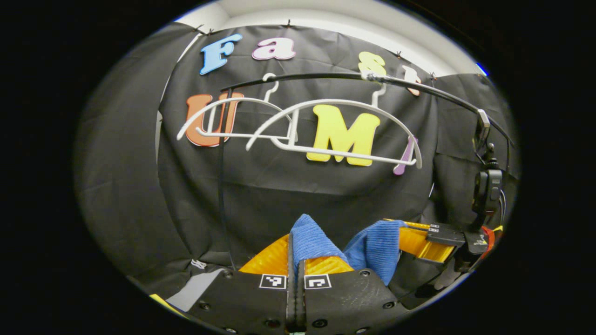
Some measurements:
what is distance of pixel <314, 169> to the camera
Measure in inches. Just the number. 25.1
I want to know how far pixel <253, 179> is from the camera. Measure in inches. Just the number. 24.5
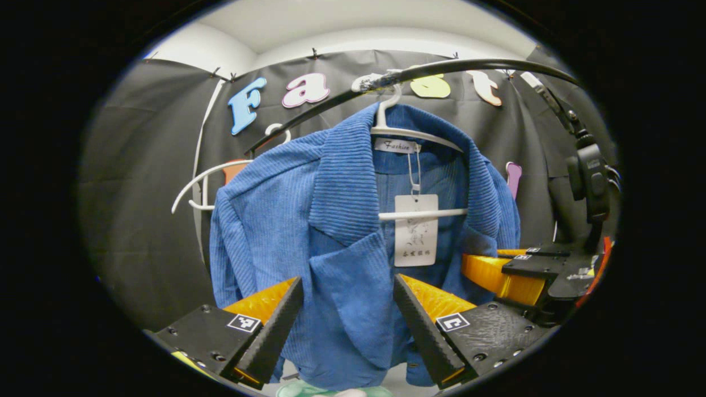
what is distance of pixel <434, 277> to the camera
Measure in inches. Just the number. 7.0
I want to know how far the blue ribbed jacket @ <306, 219> is from the camera. Measure in inches. Just the number. 6.0
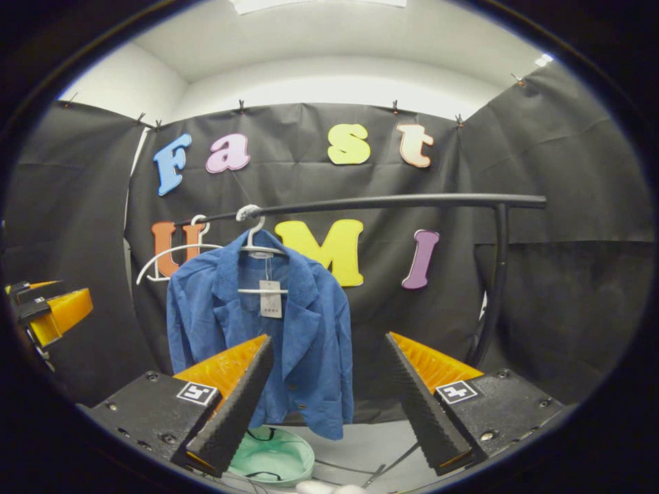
what is distance of pixel <263, 211> to the camera
Measure in inches. Just the number. 15.8
I want to know how far pixel <473, 271> is from the camera. Measure in inches. Just the number. 33.6
